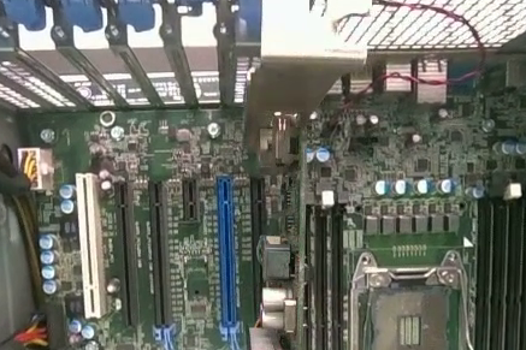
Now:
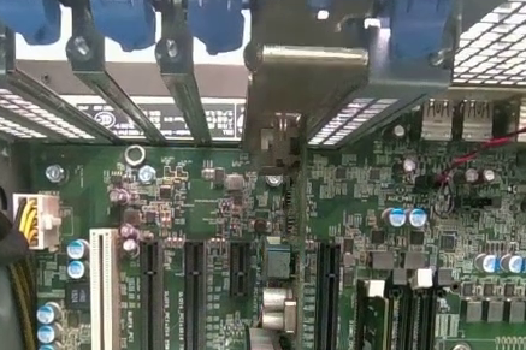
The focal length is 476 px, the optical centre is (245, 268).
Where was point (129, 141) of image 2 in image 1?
[102, 108]
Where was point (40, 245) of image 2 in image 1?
[39, 187]
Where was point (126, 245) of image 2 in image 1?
[104, 185]
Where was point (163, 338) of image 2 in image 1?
[136, 258]
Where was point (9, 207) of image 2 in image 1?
[14, 160]
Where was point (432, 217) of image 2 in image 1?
[337, 155]
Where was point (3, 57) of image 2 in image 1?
[12, 40]
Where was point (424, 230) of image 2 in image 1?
[331, 165]
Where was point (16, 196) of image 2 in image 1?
[19, 150]
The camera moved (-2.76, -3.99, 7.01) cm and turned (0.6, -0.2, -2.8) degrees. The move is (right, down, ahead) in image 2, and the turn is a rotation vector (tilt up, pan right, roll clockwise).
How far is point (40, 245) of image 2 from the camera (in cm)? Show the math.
In image 1: (39, 187)
Lens distortion: small
Without the rotation = (39, 187) rotated by (-0.6, 0.2, 2.8) degrees = (45, 182)
Shift in y = 182 - 245 = -63 px
Pixels from centre = 182 - 268 = -86 px
Depth = (focal length * move down - pixels from centre * move ahead) / shift = (476 * (-3.99) - (-86) * 7.01) / (-63) = (-1899.24 - (-602.86)) / (-63) = -1296.38 / (-63) = 20.6 cm
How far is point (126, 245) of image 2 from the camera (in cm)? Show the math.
In image 1: (104, 185)
Lens distortion: small
Without the rotation = (104, 185) rotated by (-0.6, 0.2, 2.8) degrees = (110, 183)
Shift in y = 183 - 245 = -62 px
Pixels from centre = 183 - 268 = -85 px
Depth = (focal length * move down - pixels from centre * move ahead) / shift = (476 * (-3.99) - (-85) * 7.01) / (-62) = (-1899.24 - (-595.85)) / (-62) = -1303.39 / (-62) = 21.0 cm
